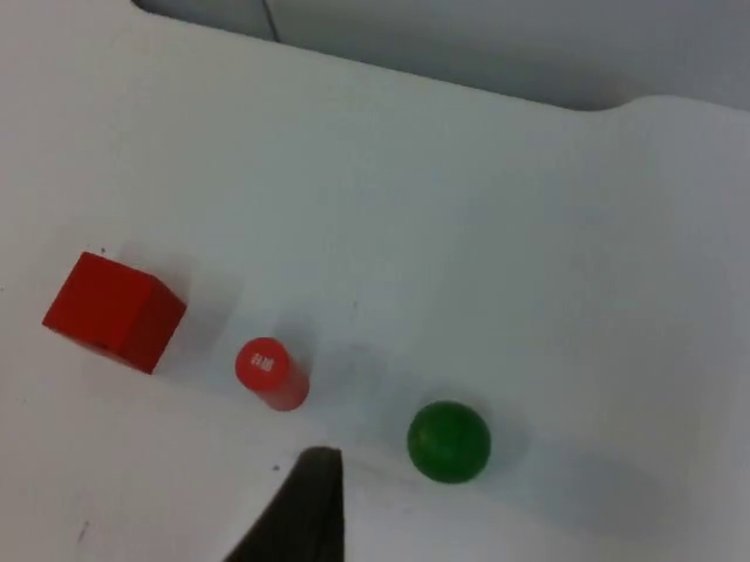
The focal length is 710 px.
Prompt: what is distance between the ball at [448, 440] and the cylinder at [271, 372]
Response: Straight line: 0.096 m.

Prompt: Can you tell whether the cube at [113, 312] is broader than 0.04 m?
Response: Yes.

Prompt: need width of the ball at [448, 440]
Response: 0.043 m, roughly.

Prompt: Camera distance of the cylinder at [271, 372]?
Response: About 0.360 m.

